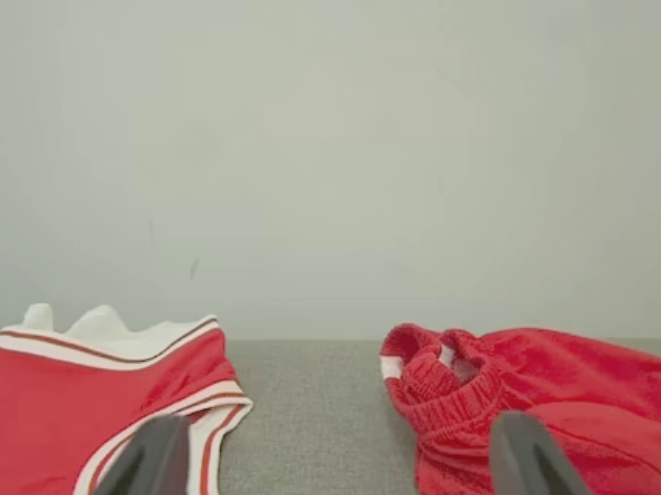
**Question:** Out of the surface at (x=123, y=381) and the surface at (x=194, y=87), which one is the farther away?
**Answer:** surface at (x=194, y=87)

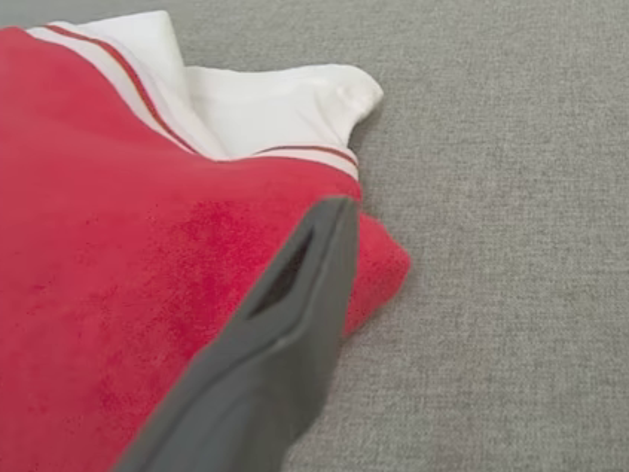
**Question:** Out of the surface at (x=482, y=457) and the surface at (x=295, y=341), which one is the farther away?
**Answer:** surface at (x=482, y=457)

